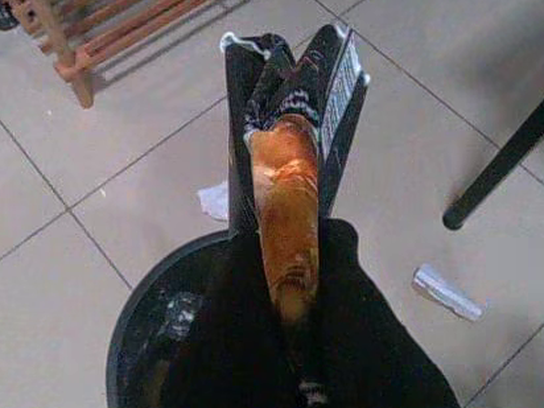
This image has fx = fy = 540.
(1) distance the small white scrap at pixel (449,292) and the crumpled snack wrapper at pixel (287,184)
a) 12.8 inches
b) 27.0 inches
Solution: b
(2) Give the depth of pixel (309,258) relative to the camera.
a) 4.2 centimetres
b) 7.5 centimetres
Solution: b
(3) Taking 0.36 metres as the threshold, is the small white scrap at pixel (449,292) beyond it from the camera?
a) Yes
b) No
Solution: a
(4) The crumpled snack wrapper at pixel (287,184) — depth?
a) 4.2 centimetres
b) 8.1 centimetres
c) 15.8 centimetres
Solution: b
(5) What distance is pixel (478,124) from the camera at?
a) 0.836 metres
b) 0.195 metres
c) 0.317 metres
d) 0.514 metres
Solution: a
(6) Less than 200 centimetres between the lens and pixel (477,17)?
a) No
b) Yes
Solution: b
